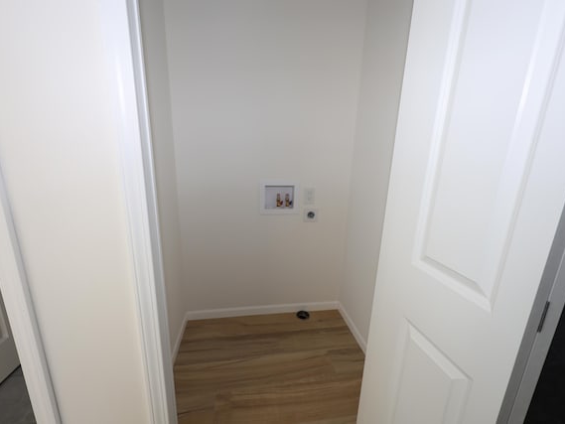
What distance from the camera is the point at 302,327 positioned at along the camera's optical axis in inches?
87.7

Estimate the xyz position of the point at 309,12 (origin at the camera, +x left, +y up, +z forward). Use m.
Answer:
(-0.18, 1.37, 1.82)

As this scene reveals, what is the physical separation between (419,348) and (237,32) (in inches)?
80.1

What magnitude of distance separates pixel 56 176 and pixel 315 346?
1923 millimetres

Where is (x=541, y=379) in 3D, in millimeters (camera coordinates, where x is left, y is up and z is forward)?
(-1655, -1071, 1685)

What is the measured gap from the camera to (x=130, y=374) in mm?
895

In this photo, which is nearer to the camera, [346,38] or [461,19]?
[461,19]

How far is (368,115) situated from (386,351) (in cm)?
151

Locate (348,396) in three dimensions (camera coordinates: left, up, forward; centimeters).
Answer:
(-40, -114, 163)

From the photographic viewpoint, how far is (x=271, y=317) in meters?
2.33

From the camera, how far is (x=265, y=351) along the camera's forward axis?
1965 millimetres

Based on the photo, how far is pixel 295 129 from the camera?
6.61 ft

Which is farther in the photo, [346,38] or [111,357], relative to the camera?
[346,38]

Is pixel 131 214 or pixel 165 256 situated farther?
pixel 165 256

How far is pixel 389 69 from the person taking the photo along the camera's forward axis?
5.34ft

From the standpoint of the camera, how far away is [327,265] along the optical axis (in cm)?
236

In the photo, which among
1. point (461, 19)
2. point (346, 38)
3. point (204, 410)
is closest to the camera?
point (461, 19)

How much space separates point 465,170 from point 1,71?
1.19 metres

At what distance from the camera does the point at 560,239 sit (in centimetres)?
52

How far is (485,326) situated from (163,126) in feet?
5.81

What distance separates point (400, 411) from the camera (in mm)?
961

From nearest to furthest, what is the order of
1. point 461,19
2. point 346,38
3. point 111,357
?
point 461,19
point 111,357
point 346,38

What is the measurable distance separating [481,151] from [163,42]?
1846 millimetres
